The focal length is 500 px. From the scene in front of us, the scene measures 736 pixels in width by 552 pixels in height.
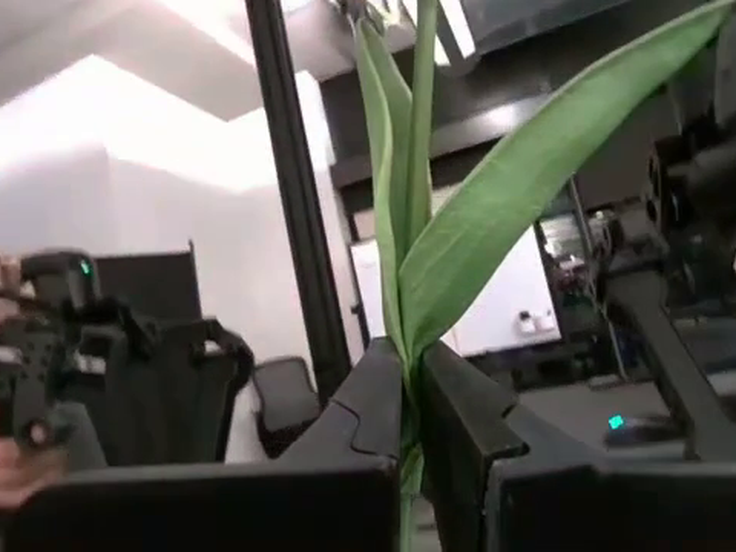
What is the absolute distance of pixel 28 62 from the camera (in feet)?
8.540

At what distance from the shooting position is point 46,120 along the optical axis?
2.642 m

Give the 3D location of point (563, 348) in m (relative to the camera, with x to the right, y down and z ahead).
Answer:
(1.141, 0.425, 2.877)

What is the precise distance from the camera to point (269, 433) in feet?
10.960

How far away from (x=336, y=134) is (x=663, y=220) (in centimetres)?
338.8

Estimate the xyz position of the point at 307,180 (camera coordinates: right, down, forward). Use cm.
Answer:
(-7.1, -11.2, 58.5)

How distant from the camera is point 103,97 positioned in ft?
8.657

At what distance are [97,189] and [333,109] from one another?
1.729m

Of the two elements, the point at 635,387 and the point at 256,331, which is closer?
the point at 635,387

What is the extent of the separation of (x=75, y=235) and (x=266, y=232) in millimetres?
1132

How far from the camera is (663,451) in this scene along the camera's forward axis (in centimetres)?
70.7

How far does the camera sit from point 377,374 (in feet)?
0.279

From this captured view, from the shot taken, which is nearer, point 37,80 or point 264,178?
point 37,80

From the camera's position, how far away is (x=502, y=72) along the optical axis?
3191 mm

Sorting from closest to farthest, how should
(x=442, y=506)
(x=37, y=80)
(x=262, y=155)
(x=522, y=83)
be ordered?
(x=442, y=506) < (x=37, y=80) < (x=522, y=83) < (x=262, y=155)

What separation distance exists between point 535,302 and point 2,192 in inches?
120.26

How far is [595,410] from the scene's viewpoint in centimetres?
100.9

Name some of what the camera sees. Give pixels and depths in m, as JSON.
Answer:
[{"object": "green flower stem", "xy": [410, 345], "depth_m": 0.098}, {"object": "long leaves", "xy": [532, 183], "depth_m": 0.105}]
